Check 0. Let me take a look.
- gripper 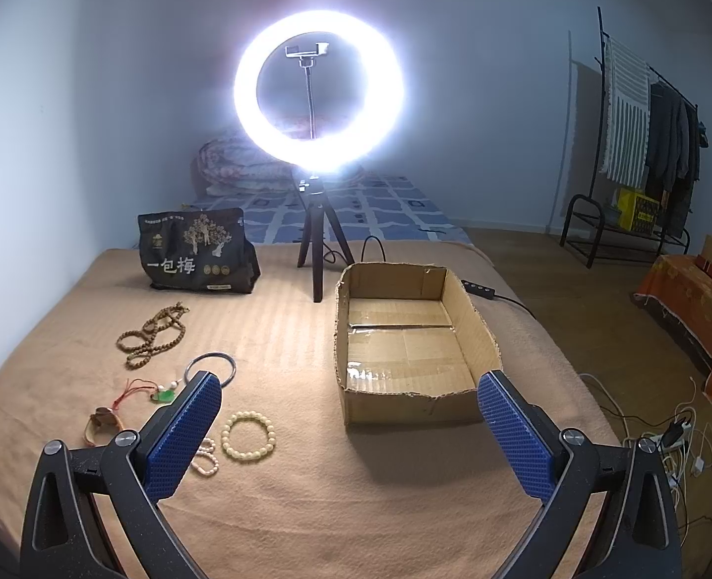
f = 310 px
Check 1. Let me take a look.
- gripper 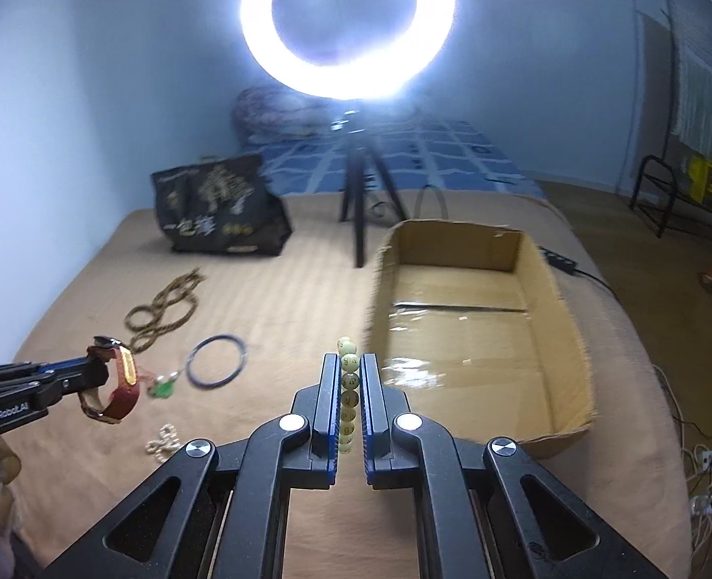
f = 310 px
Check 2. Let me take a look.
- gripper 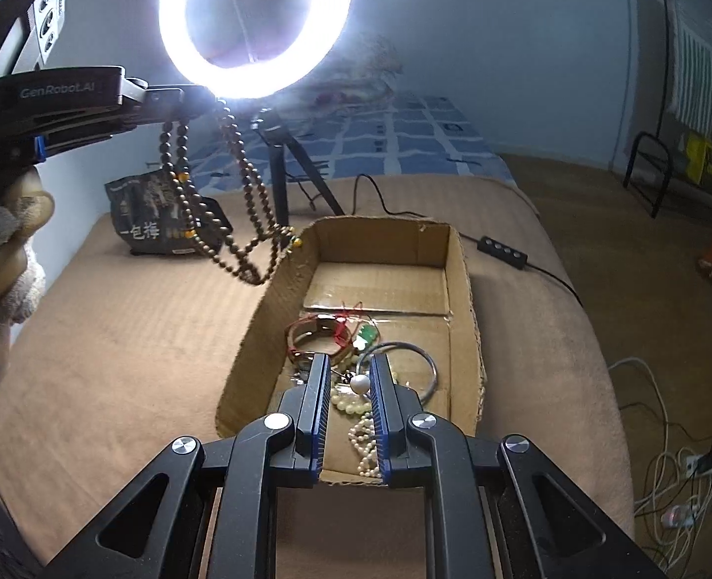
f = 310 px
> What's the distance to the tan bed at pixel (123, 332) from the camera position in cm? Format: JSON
{"result_cm": 32.8}
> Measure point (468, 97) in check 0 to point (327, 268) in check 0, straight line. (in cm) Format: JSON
{"result_cm": 153.8}
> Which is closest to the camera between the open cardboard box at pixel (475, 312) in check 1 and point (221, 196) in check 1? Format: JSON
{"result": "open cardboard box at pixel (475, 312) in check 1"}
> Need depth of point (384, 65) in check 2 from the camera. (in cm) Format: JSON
{"result_cm": 82.4}
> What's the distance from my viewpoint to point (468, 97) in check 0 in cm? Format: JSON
{"result_cm": 144.0}
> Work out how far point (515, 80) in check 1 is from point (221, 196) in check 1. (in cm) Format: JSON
{"result_cm": 159.0}
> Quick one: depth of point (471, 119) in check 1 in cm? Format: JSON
{"result_cm": 135.0}
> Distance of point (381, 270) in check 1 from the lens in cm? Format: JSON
{"result_cm": 29.3}
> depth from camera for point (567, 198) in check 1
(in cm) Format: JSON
{"result_cm": 129.9}
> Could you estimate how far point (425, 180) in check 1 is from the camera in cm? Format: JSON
{"result_cm": 64.8}
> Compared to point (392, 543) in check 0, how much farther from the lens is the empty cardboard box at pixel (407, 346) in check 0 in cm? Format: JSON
{"result_cm": 21.2}
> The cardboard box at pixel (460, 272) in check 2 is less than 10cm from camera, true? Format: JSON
{"result": false}
